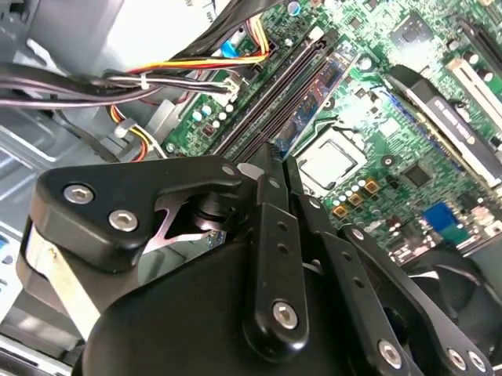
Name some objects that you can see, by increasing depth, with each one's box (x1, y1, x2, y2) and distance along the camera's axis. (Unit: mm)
black cable bundle: [175, 0, 285, 59], 163 mm
black cable bundle: [0, 63, 227, 110], 196 mm
green motherboard: [164, 0, 502, 262], 267 mm

